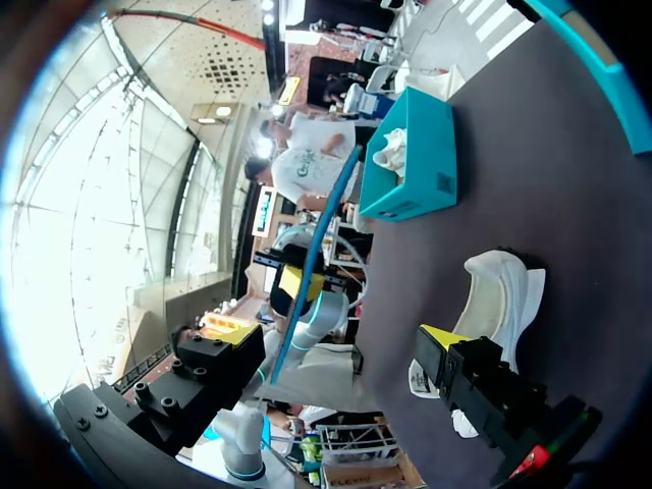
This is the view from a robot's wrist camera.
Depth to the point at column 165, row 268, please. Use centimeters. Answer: Maybe 440.5 centimeters.
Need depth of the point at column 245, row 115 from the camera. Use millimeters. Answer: I'd estimate 5221 millimeters.
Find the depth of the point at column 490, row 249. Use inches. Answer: Looks like 12.3 inches.
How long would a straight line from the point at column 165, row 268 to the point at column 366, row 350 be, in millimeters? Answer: Roughly 6066 millimeters in a straight line.
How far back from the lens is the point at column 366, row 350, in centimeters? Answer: The point at column 366, row 350 sits about 82.3 centimeters away.
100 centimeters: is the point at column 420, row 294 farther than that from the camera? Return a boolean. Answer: false
